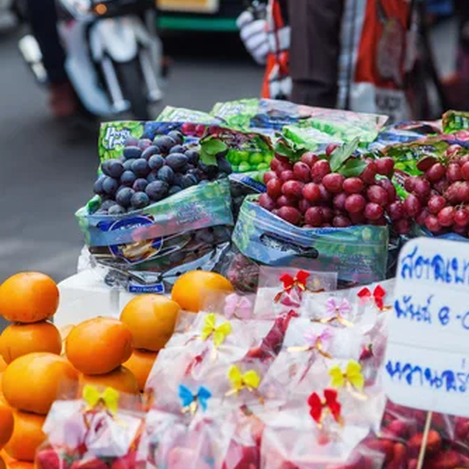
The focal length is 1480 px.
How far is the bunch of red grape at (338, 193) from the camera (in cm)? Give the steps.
Edge pixels: (258, 202), (409, 214)
Physical size ≈ 32.3 cm
Size in pixels = sqrt((409 - 258)^2 + (214 - 202)^2) = 151 px
Distance = focal length * physical size / size in pixels = 1480 * 32.3 / 151 = 316.6 cm
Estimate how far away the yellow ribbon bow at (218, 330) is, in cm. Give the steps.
Edge pixels: (203, 320), (230, 333)
Physical size ≈ 5.1 cm
Size in pixels = sqrt((230 - 203)^2 + (333 - 320)^2) = 30 px
Distance = focal length * physical size / size in pixels = 1480 * 5.1 / 30 = 251.6 cm
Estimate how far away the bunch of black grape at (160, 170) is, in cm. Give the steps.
Edge pixels: (99, 200), (224, 149)
Physical size ≈ 30.5 cm
Size in pixels = sqrt((224 - 99)^2 + (200 - 149)^2) = 135 px
Distance = focal length * physical size / size in pixels = 1480 * 30.5 / 135 = 334.4 cm
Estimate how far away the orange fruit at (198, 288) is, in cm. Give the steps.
Edge pixels: (171, 291), (232, 291)
Physical size ≈ 12.5 cm
Size in pixels = 232 - 171 = 61 px
Distance = focal length * physical size / size in pixels = 1480 * 12.5 / 61 = 303.3 cm
